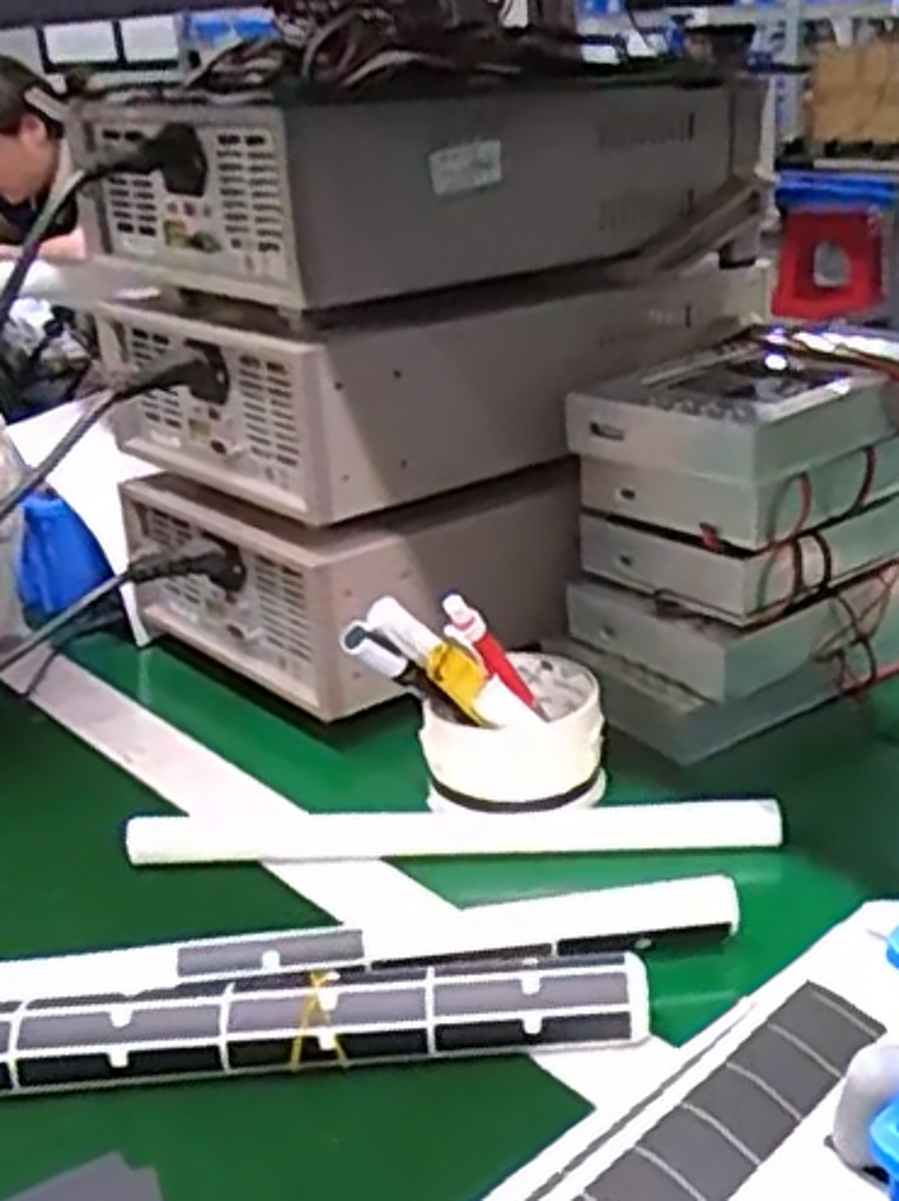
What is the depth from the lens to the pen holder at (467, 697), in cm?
65.1
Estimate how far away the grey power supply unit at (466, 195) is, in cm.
78.4
